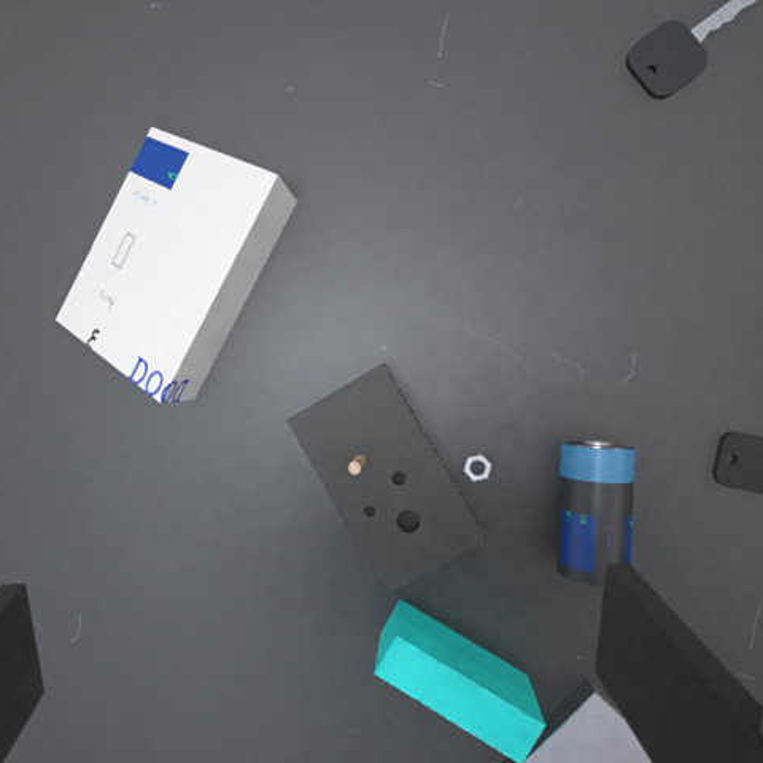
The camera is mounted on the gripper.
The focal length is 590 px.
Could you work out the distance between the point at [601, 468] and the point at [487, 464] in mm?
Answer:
Around 43 mm.
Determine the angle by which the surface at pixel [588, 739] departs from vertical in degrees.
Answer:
Around 90 degrees.
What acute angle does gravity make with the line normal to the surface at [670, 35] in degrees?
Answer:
Around 0 degrees.
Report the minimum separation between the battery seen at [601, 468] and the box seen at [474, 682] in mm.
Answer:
Around 45 mm.
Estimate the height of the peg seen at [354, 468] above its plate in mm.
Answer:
Around 20 mm.
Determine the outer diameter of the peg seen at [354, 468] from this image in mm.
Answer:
Around 5 mm.
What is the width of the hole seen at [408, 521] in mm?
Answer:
Around 9 mm.
